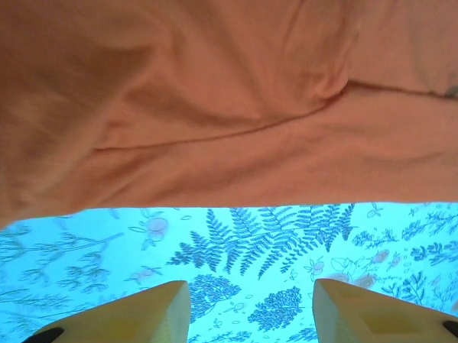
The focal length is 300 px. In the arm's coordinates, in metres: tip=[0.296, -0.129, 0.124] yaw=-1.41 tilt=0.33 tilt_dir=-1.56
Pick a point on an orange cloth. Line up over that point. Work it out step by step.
Orange cloth: pixel (138, 102)
Going straight down, the gripper lands at: (194, 164)
Offset right in the image ~ -0.026 m
Offset up in the image ~ 0.039 m
Image right, in the arm's axes = (cos(yaw), sin(yaw)) = (cos(-1.41), sin(-1.41)) = (0.160, -0.987)
Image up, in the arm's axes = (-sin(yaw), cos(yaw)) = (0.987, 0.160)
Move = offset right * image right + offset up * image up = -0.026 * (0.160, -0.987) + 0.039 * (0.987, 0.160) = (0.034, 0.032) m
Target = tip + move = (0.296, -0.129) + (0.034, 0.032) = (0.330, -0.097) m
Distance to move = sqrt(0.034**2 + 0.032**2) = 0.047 m
Lined up before moving (within 0.02 m)? 0.047 >= 0.02, so no
